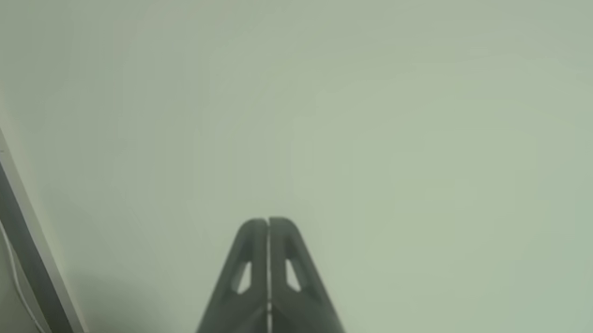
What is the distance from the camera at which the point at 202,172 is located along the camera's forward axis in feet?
2.323

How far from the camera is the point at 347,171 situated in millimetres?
707

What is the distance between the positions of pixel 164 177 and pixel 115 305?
0.317 metres

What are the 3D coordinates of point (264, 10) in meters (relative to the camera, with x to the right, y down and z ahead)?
(-0.041, -0.199, 0.597)

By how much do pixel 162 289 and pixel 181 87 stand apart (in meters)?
0.395

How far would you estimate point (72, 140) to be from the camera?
2.249ft

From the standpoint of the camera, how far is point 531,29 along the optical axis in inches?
23.86

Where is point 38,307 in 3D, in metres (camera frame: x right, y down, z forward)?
(-0.491, 0.268, 0.829)

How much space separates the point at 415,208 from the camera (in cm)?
73.7

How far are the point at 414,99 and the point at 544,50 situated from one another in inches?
6.91

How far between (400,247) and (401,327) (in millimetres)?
194

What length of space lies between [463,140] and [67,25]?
573 millimetres

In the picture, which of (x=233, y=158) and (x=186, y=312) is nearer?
(x=233, y=158)

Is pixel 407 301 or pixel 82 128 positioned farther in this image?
pixel 407 301

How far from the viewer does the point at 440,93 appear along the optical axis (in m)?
0.648

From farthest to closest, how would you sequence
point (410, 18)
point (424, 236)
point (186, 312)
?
point (186, 312) → point (424, 236) → point (410, 18)

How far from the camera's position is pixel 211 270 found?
2.633ft

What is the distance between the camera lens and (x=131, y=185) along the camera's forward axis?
0.721 meters

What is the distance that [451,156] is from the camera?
69.3 cm

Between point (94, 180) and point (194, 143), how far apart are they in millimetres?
183

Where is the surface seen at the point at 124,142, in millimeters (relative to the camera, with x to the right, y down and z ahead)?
(-259, -37, 686)

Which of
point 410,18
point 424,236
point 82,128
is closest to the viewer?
point 410,18

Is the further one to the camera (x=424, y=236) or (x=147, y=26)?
(x=424, y=236)
